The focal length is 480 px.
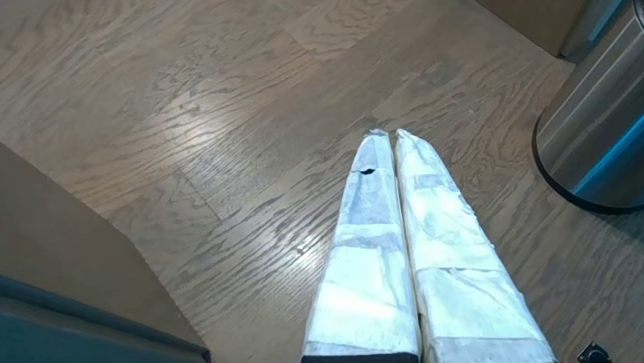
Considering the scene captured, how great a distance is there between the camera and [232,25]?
0.983 meters

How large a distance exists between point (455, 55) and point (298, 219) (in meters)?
0.444

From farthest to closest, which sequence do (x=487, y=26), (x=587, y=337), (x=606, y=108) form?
(x=487, y=26) > (x=587, y=337) > (x=606, y=108)

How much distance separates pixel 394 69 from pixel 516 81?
232 mm

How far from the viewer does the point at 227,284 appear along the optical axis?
2.470 ft

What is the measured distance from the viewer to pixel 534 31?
0.884m

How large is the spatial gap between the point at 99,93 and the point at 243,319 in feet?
1.721

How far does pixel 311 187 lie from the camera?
0.813m

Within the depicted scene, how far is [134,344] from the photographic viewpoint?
480 mm

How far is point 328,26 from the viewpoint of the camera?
0.963 meters

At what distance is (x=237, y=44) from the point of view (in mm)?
961

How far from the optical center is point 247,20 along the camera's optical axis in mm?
986

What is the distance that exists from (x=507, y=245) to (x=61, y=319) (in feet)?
2.021

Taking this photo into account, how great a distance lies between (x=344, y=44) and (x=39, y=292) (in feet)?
2.409

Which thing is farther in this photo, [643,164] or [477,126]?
[477,126]

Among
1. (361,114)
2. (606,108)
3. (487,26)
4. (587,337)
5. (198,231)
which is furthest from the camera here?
(487,26)

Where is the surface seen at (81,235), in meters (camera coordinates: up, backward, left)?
(-0.060, -0.549, 0.268)

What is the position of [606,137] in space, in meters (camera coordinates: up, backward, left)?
(0.057, -0.592, -0.370)

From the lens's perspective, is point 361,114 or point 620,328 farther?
point 361,114

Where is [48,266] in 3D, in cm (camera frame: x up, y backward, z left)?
(-6.6, -38.3, 21.3)

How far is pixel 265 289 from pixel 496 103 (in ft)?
1.720

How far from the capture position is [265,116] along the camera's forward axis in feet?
2.891

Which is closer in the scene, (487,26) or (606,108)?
(606,108)
